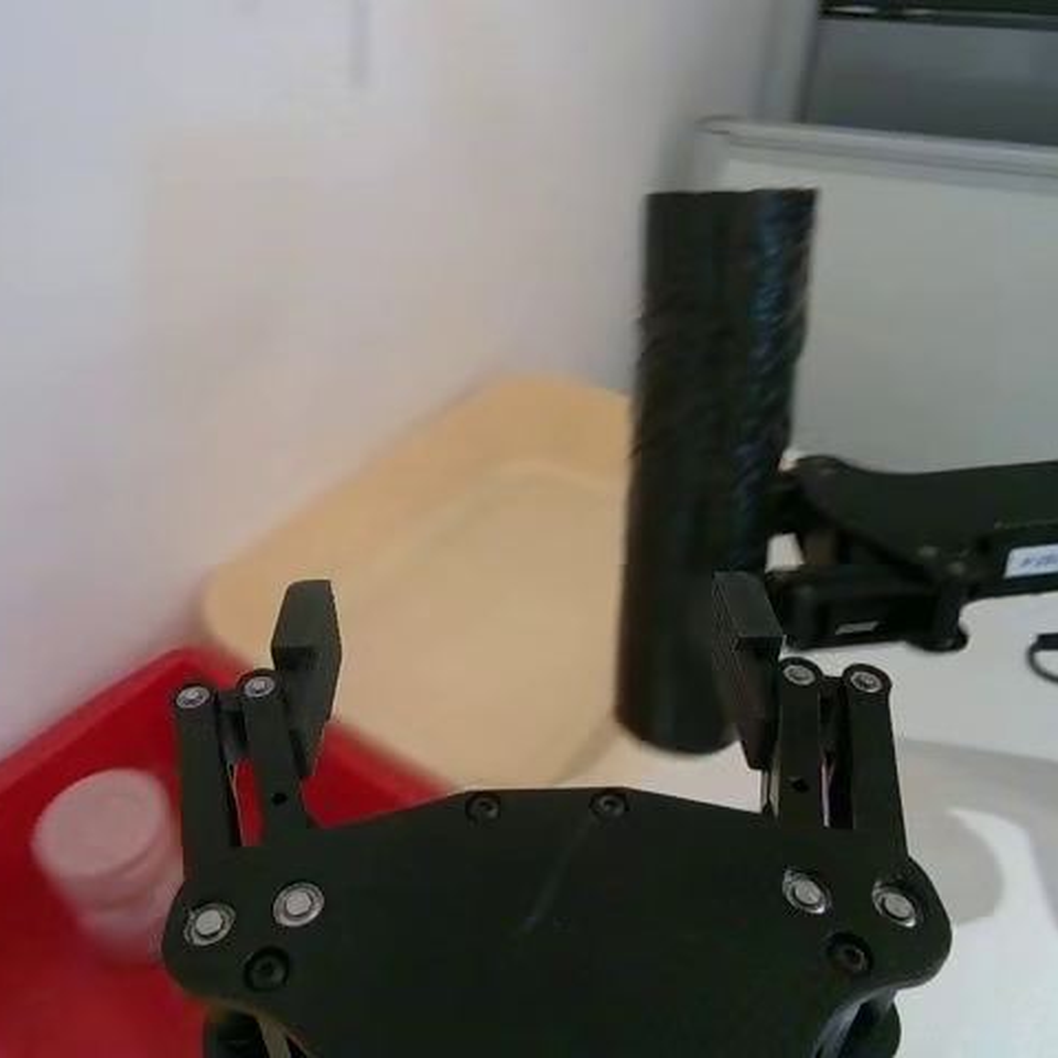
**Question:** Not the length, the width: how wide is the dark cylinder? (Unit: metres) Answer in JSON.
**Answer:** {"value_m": 0.042}

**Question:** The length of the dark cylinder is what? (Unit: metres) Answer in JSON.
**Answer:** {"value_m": 0.169}

